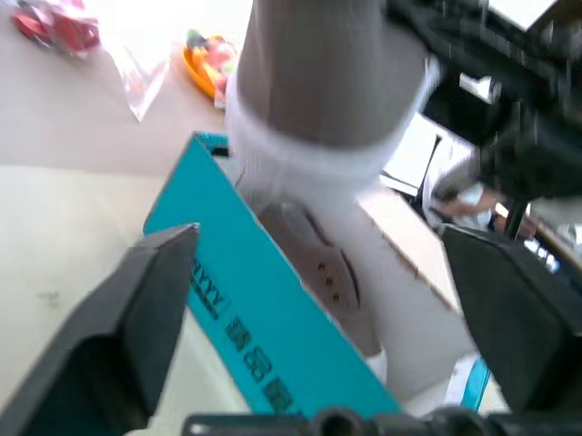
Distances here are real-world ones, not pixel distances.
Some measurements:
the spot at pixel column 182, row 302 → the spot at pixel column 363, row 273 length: 0.234 m
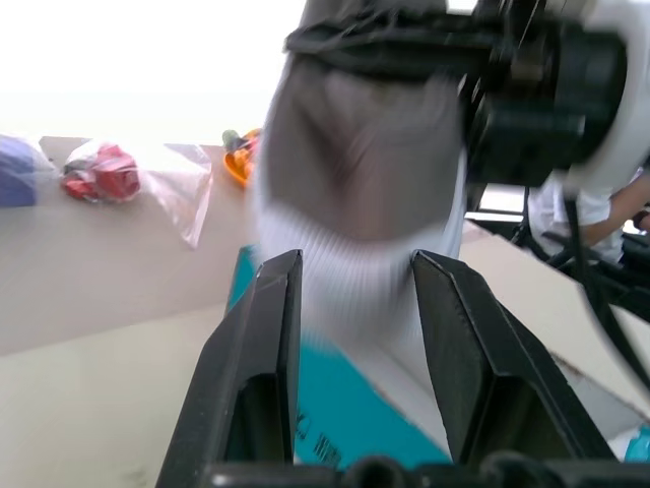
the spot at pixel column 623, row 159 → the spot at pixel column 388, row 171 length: 0.079 m
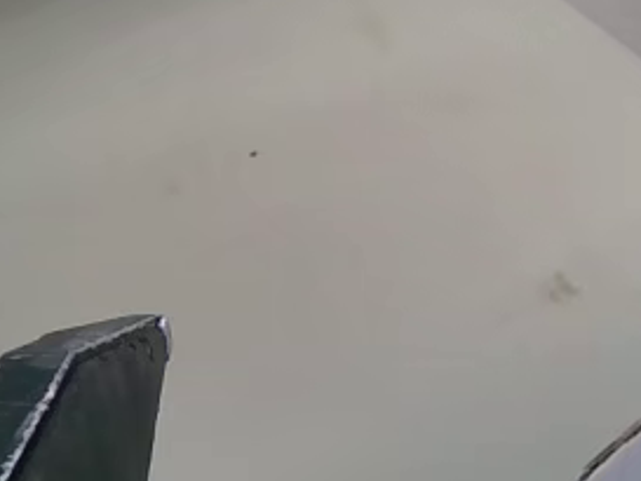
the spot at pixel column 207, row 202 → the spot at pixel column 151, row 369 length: 0.210 m
